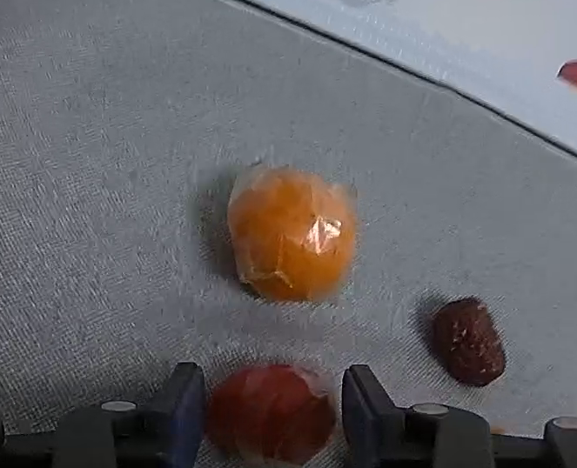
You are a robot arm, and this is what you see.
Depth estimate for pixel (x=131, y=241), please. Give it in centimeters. ~19.3 cm
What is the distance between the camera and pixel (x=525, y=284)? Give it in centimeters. ~26.1 cm
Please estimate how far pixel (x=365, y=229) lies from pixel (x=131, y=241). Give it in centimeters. ~8.9 cm
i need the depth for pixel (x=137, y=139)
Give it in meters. ~0.211 m
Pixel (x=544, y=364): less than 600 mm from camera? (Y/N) Y
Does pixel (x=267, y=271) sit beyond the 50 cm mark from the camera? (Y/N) N
